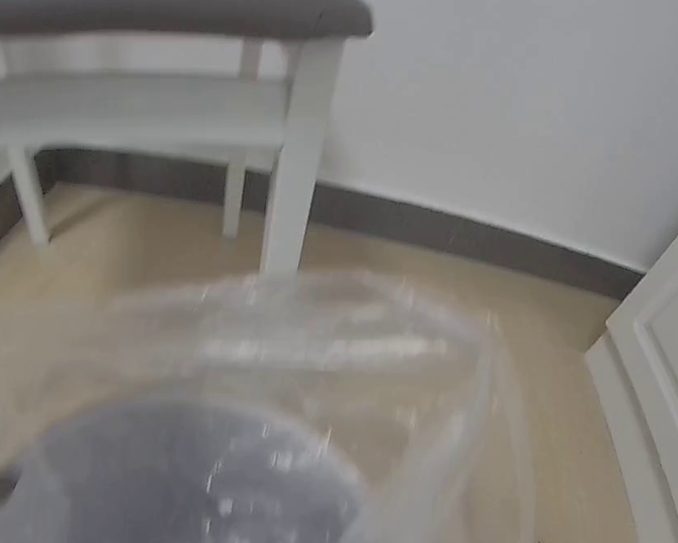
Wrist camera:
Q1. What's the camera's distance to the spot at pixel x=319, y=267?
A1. 73.1 centimeters, roughly.

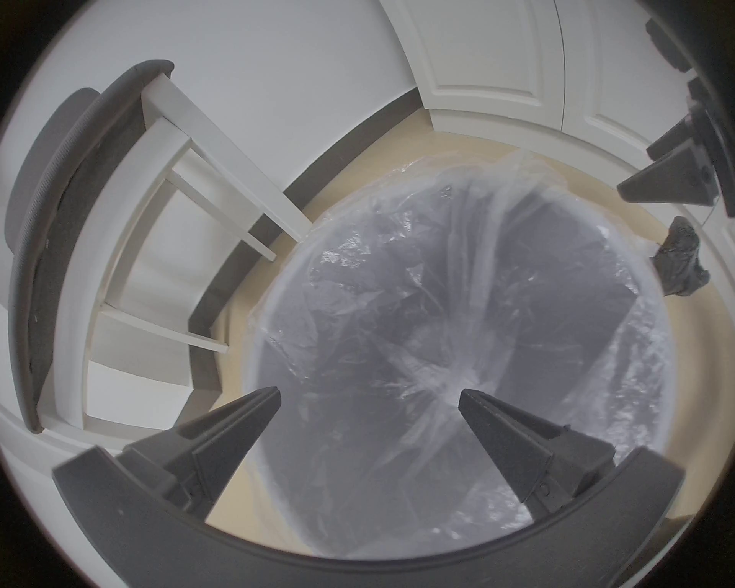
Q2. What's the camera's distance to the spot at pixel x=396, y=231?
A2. 12.5 centimeters, roughly.

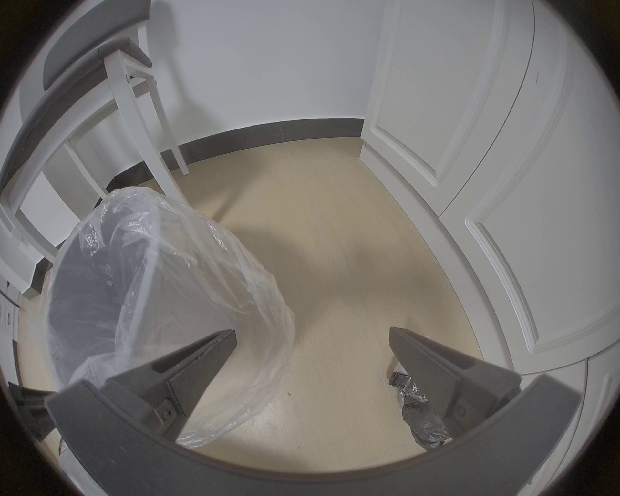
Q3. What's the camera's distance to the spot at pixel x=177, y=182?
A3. 51.0 centimeters, roughly.

